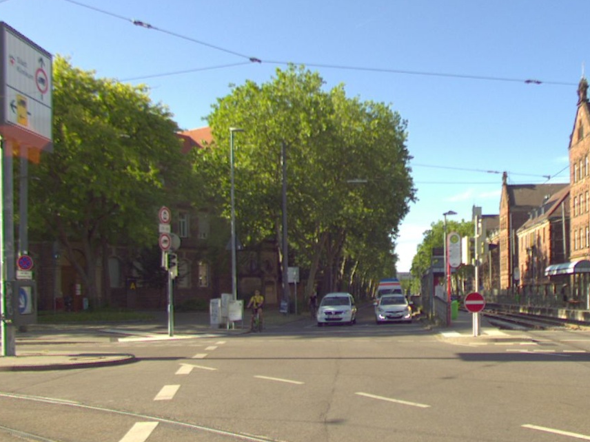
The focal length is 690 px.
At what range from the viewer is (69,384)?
12.3 meters

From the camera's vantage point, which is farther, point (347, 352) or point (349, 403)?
point (347, 352)

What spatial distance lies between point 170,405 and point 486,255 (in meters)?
14.7

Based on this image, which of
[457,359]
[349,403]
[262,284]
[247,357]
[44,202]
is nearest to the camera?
[349,403]

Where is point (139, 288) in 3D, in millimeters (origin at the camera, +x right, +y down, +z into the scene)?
(-14357, 6244, 65063)

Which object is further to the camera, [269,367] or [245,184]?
[245,184]

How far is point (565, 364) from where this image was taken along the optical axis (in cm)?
1412

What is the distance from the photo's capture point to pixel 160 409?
9.24m

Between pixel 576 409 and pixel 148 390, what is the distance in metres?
6.70

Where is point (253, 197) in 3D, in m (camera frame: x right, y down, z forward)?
(-2.51, -1.33, 43.59)

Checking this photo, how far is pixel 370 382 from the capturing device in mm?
11407

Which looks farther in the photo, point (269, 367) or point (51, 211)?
point (51, 211)

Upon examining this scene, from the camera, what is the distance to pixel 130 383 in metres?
12.2

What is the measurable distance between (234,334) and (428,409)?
72.8ft

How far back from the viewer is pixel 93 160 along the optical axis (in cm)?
3375

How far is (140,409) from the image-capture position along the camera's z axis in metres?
9.31

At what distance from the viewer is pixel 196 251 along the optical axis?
6253 cm

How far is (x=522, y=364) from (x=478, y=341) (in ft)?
25.2

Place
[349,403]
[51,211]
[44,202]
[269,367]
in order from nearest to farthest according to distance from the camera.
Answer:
[349,403], [269,367], [51,211], [44,202]

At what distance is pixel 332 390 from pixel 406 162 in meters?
56.3

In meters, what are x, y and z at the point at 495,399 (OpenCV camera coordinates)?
(2.78, 2.39, 9.14)

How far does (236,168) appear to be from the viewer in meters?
46.5

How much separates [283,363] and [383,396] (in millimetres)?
5867
